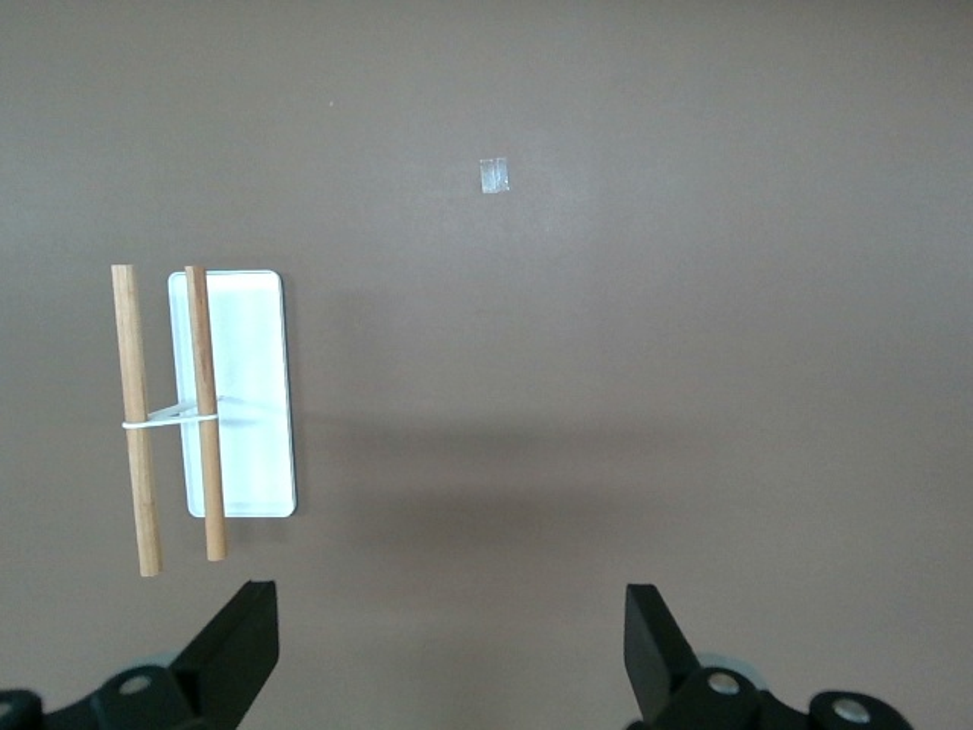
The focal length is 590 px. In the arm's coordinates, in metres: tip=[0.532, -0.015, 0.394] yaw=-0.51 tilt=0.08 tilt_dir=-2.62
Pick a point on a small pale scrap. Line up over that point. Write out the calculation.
Small pale scrap: at (494, 181)
Spot straight below the gripper: (498, 371)
Error right in the image ~ -0.001 m
Error up in the image ~ 0.175 m
Image right, in the arm's axes = (cos(yaw), sin(yaw)) = (cos(-0.51), sin(-0.51)) = (0.873, -0.488)
Image up, in the arm's axes = (-sin(yaw), cos(yaw)) = (0.488, 0.873)
Move = error right * image right + error up * image up = -0.001 * (0.873, -0.488) + 0.175 * (0.488, 0.873) = (0.085, 0.153) m
Target = tip + move = (0.532, -0.015) + (0.085, 0.153) = (0.617, 0.138) m
Length of the move = sqrt(0.085**2 + 0.153**2) = 0.175 m
Lined up to begin with (within 0.02 m)? 0.175 >= 0.02, so no
